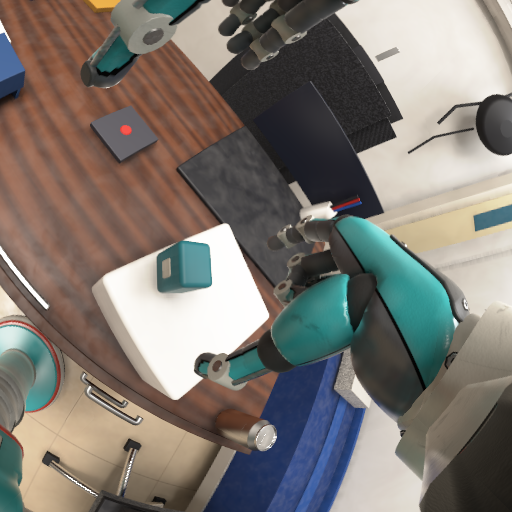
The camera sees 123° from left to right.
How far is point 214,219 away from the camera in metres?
0.534

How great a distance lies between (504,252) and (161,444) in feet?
9.051

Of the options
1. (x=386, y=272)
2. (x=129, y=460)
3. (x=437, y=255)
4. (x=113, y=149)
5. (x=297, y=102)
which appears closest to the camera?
(x=386, y=272)

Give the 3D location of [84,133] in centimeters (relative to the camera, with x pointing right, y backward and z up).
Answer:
(-33.0, -33.4, 23.6)

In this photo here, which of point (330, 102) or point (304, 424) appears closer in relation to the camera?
point (330, 102)

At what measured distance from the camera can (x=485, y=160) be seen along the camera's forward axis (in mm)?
950

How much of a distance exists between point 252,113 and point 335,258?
994mm

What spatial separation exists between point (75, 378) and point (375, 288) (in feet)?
3.964

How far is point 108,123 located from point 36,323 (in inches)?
14.92

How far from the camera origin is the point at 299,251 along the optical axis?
730 millimetres

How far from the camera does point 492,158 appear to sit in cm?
91.0

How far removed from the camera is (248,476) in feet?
2.532

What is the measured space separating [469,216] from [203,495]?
2178mm

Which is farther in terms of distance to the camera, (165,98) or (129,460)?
(129,460)

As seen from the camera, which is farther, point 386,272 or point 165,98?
point 165,98

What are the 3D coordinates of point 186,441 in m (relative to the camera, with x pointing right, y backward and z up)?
(-0.390, -1.021, -1.042)

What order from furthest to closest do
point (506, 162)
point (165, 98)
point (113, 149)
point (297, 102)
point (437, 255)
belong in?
point (437, 255), point (506, 162), point (297, 102), point (165, 98), point (113, 149)

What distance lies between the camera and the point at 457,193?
1.112 m

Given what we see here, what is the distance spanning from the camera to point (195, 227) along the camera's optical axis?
491mm

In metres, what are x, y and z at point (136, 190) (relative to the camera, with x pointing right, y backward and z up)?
(-0.228, -0.406, 0.125)

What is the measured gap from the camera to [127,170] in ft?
1.303

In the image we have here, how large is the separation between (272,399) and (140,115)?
1.301 m

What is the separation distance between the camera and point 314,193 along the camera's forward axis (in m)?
0.750
